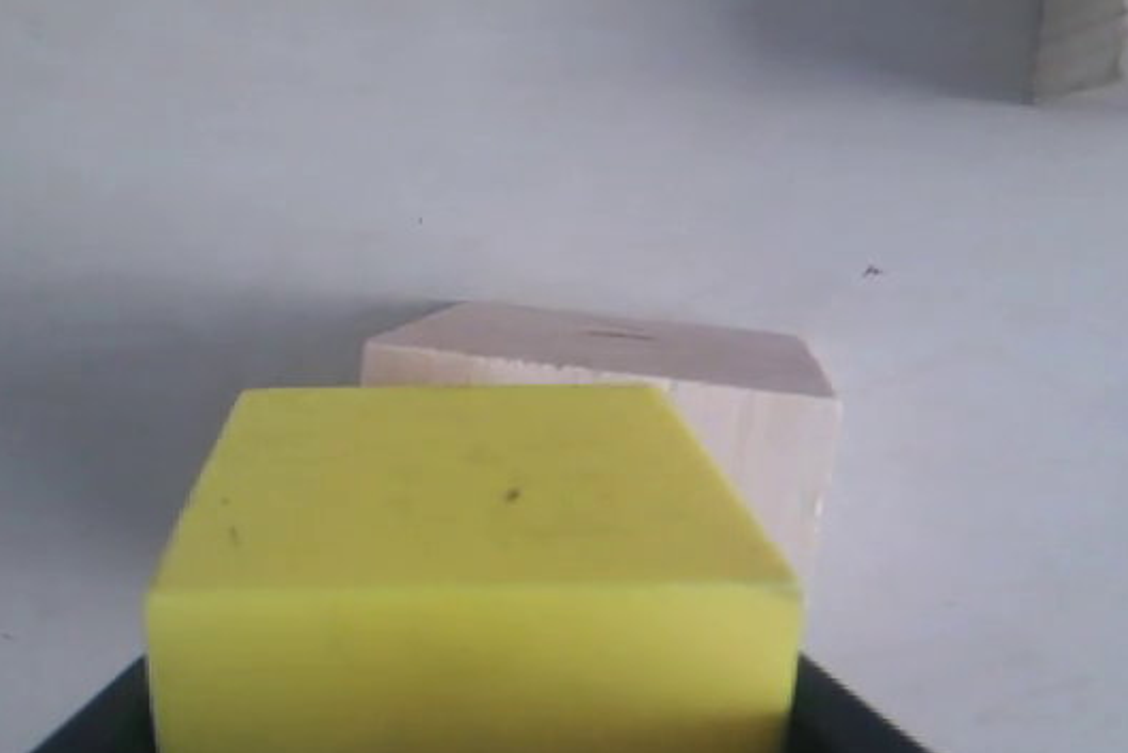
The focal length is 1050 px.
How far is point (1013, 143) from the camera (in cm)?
22.4
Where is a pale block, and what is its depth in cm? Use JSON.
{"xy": [1088, 39], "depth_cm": 19.0}
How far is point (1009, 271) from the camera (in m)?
0.229
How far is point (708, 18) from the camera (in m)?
0.233
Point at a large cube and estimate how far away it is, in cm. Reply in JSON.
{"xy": [715, 389], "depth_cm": 17.1}
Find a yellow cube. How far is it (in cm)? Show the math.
Position in the image: (470, 687)
Edge pixels: (150, 684), (794, 684)
Span in the image = 794 - 150 = 644 px
Real span ≈ 5.5 cm
Distance from the camera = focal length × real span / span in the image = 1050 × 5.5 / 644 = 9.0 cm
